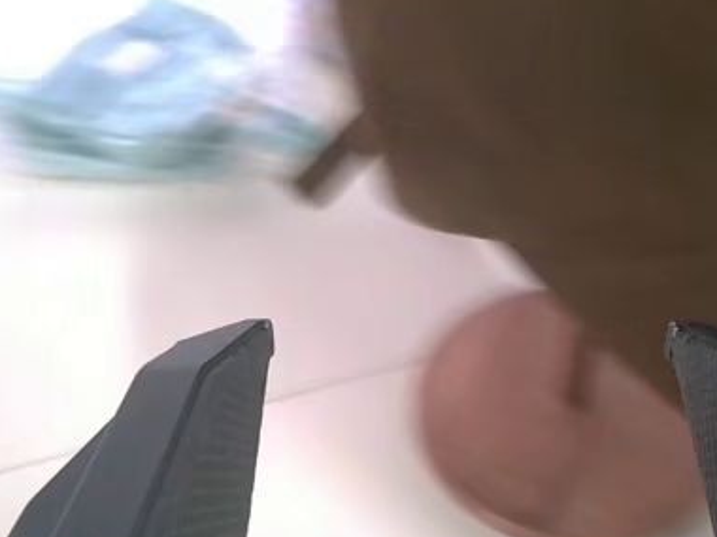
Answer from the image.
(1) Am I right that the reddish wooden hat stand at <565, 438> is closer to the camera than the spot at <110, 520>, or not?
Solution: No
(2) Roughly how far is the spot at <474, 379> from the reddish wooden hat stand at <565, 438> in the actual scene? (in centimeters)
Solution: 4.9 cm
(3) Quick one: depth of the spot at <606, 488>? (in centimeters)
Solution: 28.4 cm
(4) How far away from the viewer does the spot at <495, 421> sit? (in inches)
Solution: 12.4 in
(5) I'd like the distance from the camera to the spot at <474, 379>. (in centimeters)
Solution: 33.2 cm
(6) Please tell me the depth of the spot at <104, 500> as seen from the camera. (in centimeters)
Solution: 6.4 cm
